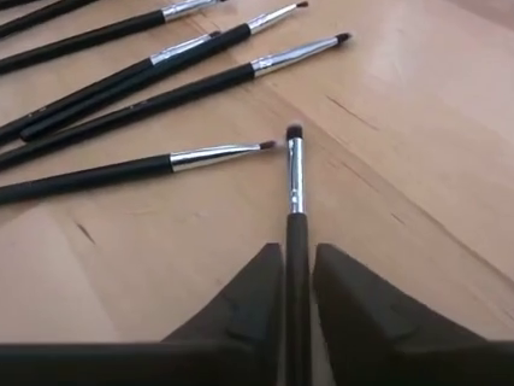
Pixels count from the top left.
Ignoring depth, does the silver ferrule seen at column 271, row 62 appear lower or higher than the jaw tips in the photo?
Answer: higher
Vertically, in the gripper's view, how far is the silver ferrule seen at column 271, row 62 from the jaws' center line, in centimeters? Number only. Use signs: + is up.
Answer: 5.2
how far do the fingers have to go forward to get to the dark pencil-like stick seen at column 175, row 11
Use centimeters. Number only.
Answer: 5.8
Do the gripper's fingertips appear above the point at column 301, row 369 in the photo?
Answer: yes
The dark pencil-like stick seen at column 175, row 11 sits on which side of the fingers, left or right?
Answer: left
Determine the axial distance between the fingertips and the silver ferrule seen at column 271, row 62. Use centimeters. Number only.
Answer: 3.8
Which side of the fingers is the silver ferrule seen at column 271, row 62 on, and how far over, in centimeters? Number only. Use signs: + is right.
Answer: -0.9
